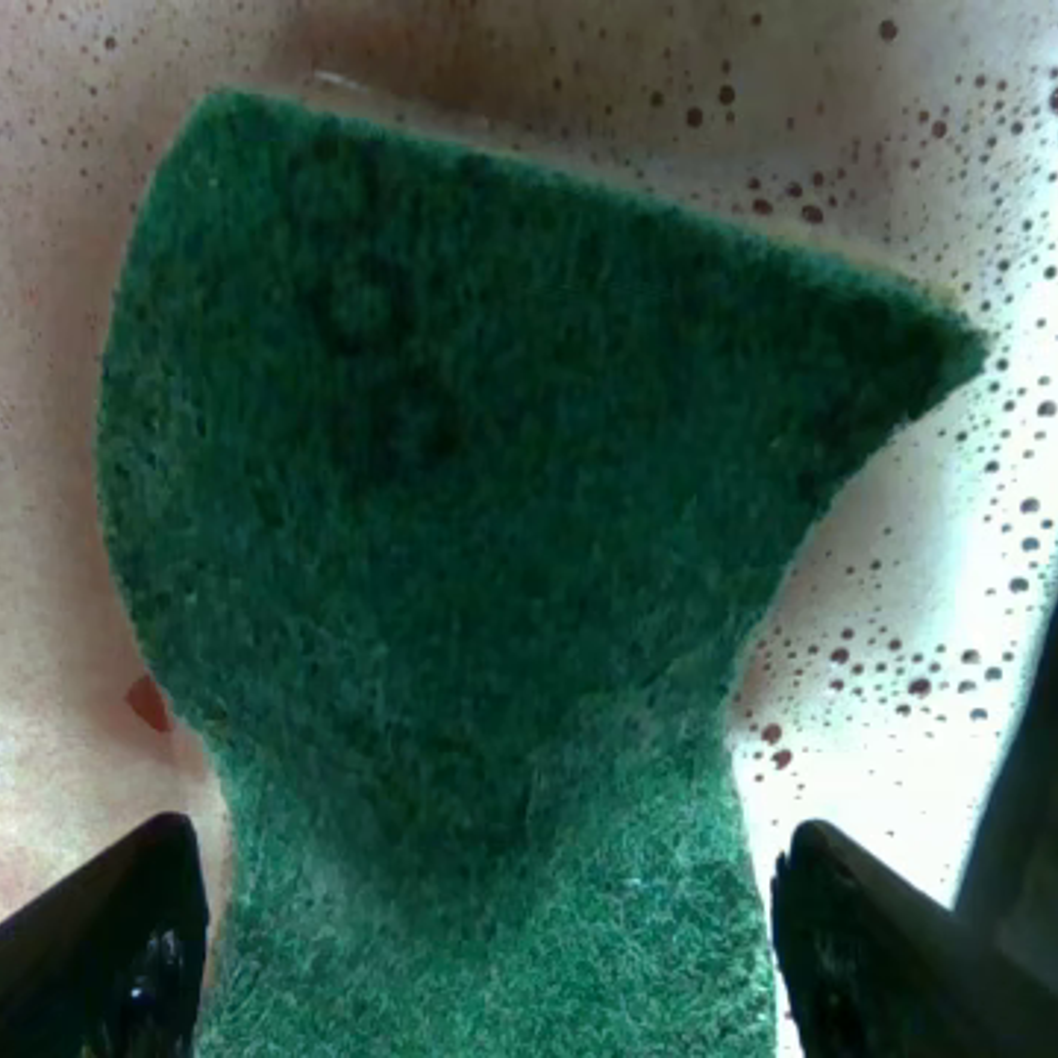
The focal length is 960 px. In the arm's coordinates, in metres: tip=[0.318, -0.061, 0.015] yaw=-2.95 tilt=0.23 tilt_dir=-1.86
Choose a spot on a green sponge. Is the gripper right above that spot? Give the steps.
Green sponge: pixel (486, 504)
Spot straight below the gripper: (482, 868)
Gap right in the image ~ -0.001 m
Gap up in the image ~ 0.039 m
Image right, in the arm's axes = (cos(yaw), sin(yaw)) = (cos(-2.95), sin(-2.95)) = (-0.982, -0.190)
Image up, in the arm's axes = (-sin(yaw), cos(yaw)) = (0.190, -0.982)
Move = gap right * image right + gap up * image up = -0.001 * (-0.982, -0.190) + 0.039 * (0.190, -0.982) = (0.008, -0.038) m
New position = tip + move = (0.318, -0.061) + (0.008, -0.038) = (0.326, -0.099) m
Length of the move = sqrt(0.008**2 + (-0.038)**2) = 0.039 m
Lined up (within 0.02 m)? 0.039 >= 0.02, so no
